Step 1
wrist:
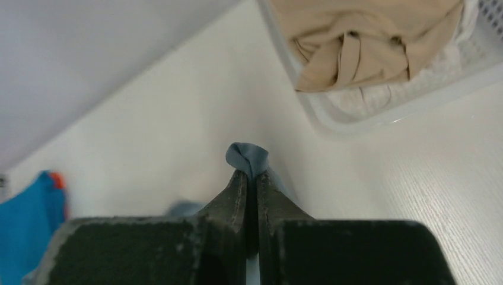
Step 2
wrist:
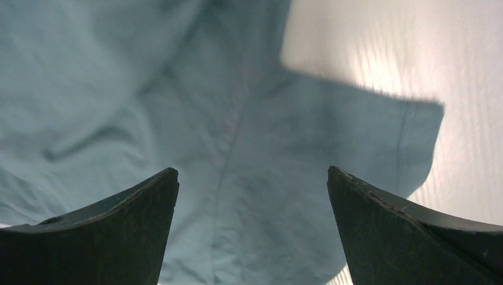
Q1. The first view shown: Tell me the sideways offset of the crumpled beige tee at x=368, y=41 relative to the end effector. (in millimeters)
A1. right 136 millimeters

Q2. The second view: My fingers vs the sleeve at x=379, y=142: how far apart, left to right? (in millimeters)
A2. right 97 millimeters

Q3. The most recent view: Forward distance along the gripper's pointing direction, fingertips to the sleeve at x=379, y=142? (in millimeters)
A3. 42 millimeters

